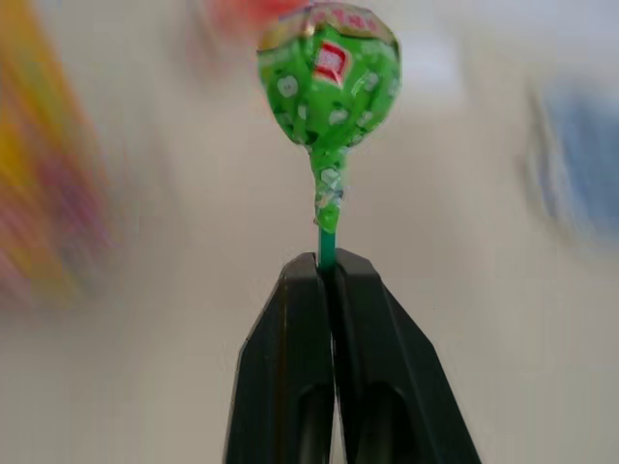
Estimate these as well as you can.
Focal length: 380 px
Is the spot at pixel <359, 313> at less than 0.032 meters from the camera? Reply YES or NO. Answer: NO
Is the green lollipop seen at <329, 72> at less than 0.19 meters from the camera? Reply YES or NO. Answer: YES
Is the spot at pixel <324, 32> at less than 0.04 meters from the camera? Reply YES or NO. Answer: NO
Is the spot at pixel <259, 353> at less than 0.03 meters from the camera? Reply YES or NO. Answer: NO
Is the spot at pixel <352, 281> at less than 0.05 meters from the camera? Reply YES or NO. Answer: NO
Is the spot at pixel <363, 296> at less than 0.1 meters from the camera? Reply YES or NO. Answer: YES
